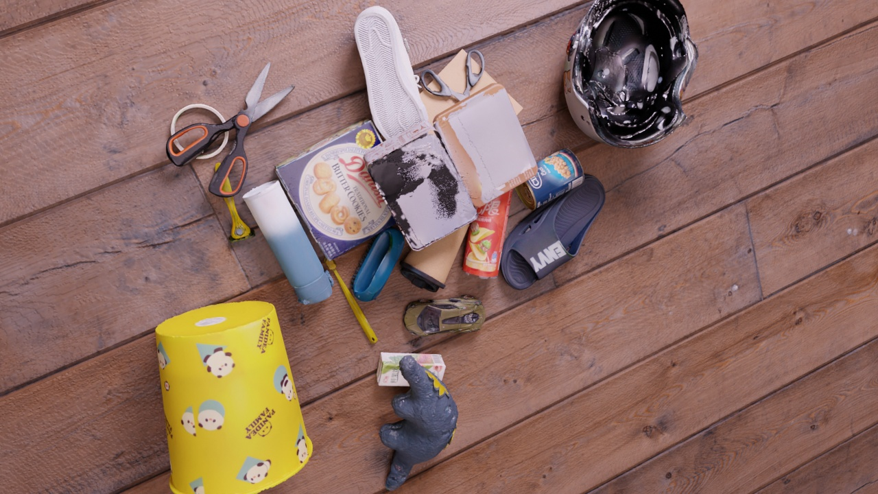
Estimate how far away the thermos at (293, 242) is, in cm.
106.3
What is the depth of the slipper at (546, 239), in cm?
119.0
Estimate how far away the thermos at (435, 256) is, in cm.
113.0
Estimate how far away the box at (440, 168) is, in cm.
103.5
